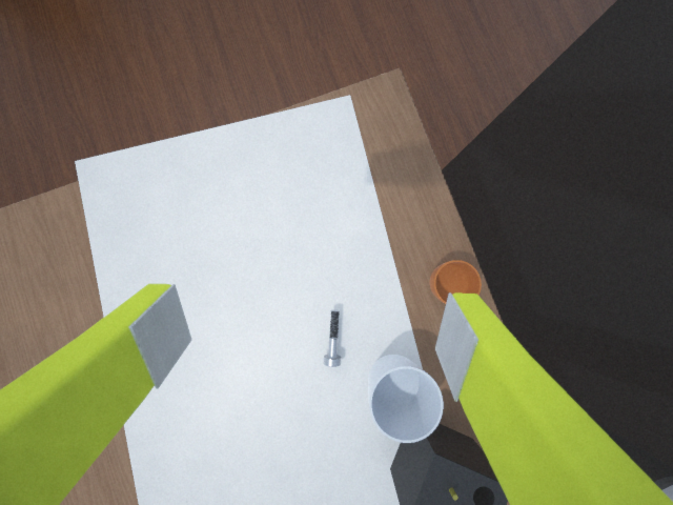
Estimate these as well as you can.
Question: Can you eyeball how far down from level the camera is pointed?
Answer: Approximately 86°

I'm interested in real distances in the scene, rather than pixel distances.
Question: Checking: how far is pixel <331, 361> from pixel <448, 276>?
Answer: Approximately 158 mm

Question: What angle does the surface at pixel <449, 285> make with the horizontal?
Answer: Approximately 0°

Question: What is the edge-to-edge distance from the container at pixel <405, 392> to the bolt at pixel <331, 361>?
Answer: Approximately 32 mm

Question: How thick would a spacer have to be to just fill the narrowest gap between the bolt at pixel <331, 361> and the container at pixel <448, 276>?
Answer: Approximately 103 mm

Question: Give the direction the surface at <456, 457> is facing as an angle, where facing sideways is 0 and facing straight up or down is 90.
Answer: Approximately 1°

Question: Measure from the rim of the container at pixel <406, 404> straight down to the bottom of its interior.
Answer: Approximately 49 mm

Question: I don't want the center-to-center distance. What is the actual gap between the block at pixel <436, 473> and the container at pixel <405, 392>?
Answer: Approximately 5 mm

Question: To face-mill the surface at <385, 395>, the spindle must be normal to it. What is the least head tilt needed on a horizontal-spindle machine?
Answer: Approximately 90°

